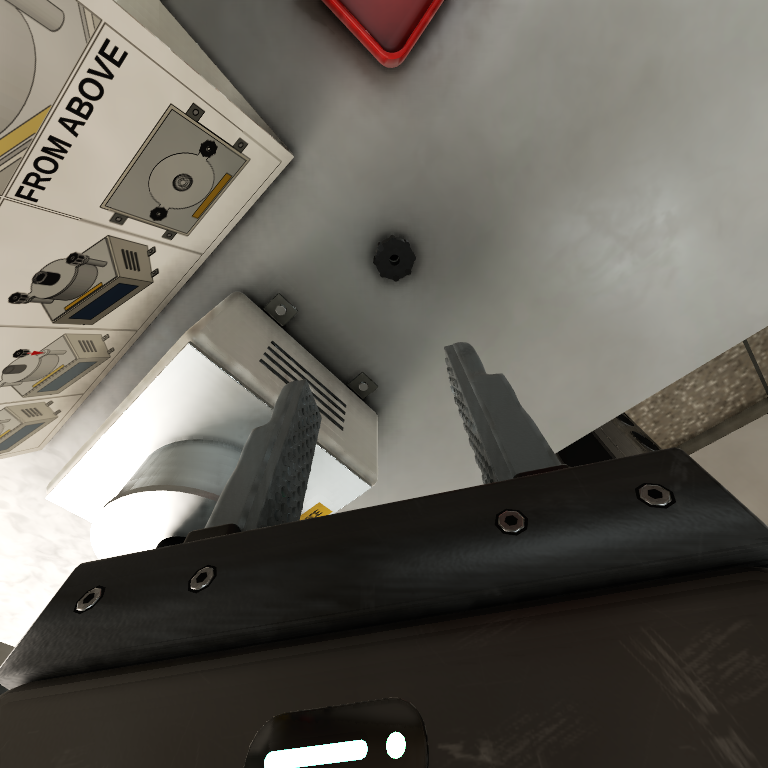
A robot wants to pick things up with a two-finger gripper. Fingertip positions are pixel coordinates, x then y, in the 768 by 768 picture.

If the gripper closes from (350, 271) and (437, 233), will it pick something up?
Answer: Yes

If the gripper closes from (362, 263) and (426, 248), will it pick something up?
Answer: Yes

